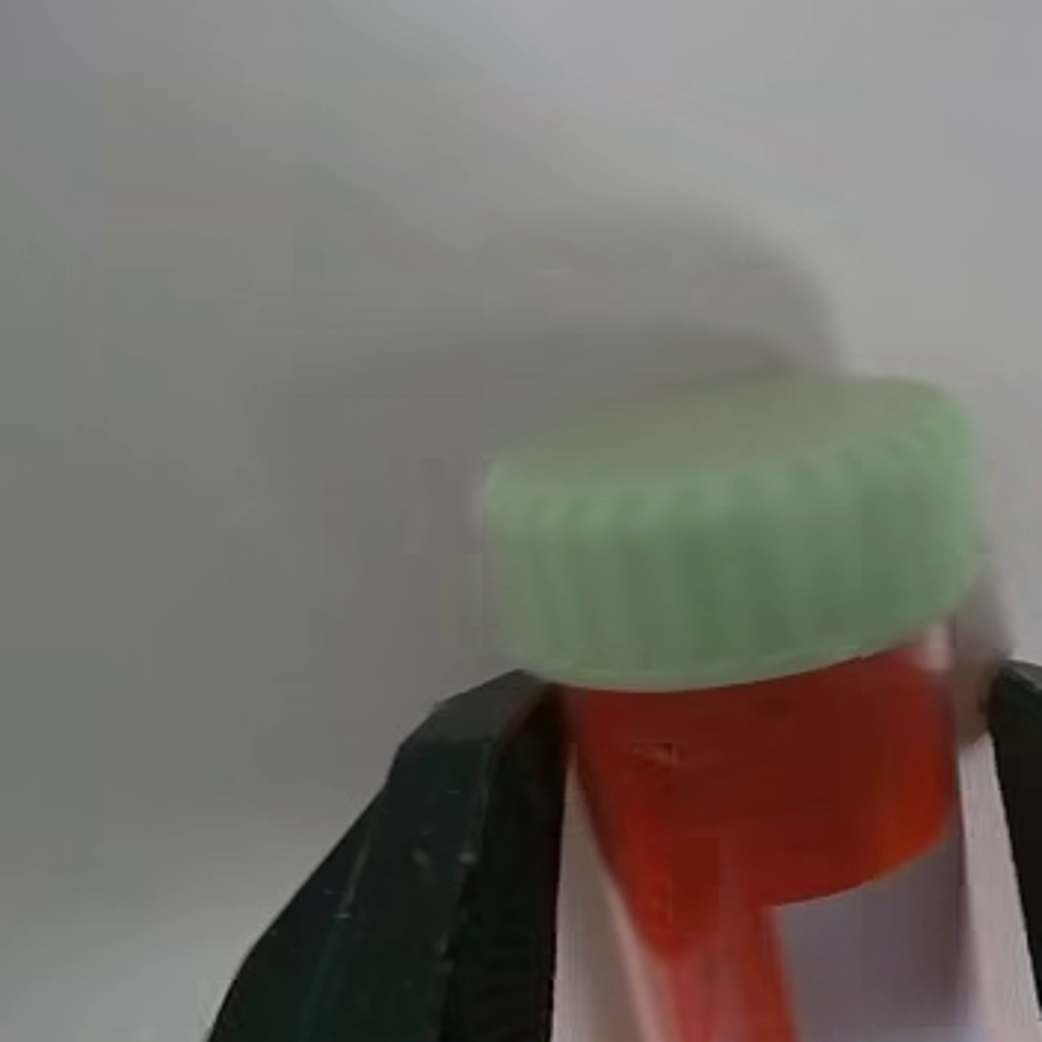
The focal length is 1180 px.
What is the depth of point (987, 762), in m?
0.106
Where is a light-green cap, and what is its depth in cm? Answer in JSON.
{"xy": [738, 528], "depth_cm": 7.4}
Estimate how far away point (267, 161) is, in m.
0.091
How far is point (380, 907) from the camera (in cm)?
6.7
